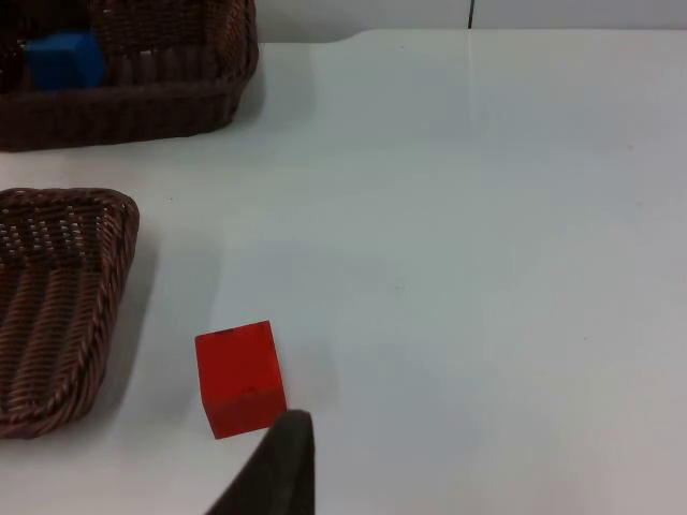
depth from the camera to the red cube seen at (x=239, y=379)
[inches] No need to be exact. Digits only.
15
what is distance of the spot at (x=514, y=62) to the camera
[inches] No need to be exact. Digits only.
27
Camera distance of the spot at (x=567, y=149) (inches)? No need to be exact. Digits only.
23
